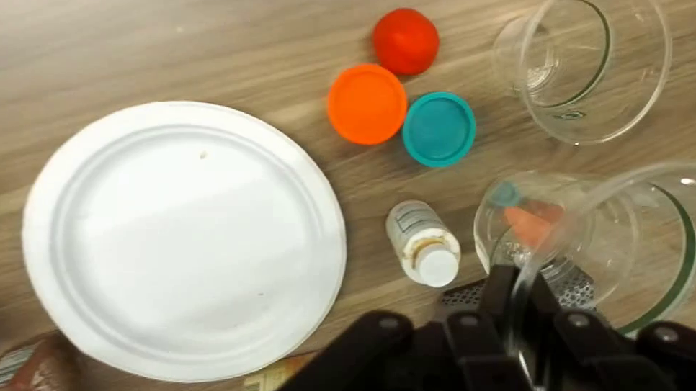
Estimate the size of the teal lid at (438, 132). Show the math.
Real size ≈ 5.0 cm
Edges: (427, 165), (451, 94)
Size in the image = √((451 − 427)² + (165 − 94)²) = 75 px
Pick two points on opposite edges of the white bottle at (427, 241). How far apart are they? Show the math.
Real size ≈ 3.9 cm
Edges: (398, 256), (449, 231)
Size in the image = √((449 − 398)² + (256 − 231)²) = 57 px
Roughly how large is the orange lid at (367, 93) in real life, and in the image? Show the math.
Real size ≈ 5.0 cm
Edges: (367, 64), (367, 144)
Size in the image = 144 − 64 = 80 px
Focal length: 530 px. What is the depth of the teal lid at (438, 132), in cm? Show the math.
Distance = focal length × real size / size in the image = 530 × 5.0 / 75 = 35.3 cm
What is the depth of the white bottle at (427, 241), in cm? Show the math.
Distance = focal length × real size / size in the image = 530 × 3.9 / 57 = 36.3 cm
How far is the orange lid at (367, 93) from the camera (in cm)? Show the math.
Distance = focal length × real size / size in the image = 530 × 5.0 / 80 = 33.1 cm
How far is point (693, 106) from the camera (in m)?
0.45
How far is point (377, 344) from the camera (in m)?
0.12
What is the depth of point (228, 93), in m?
0.37
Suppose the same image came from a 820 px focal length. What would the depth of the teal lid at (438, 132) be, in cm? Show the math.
Distance = focal length × real size / size in the image = 820 × 5.0 / 75 = 54.7 cm
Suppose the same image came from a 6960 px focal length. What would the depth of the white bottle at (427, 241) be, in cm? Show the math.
Distance = focal length × real size / size in the image = 6960 × 3.9 / 57 = 476.2 cm
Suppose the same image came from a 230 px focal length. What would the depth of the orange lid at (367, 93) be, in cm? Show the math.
Distance = focal length × real size / size in the image = 230 × 5.0 / 80 = 14.4 cm
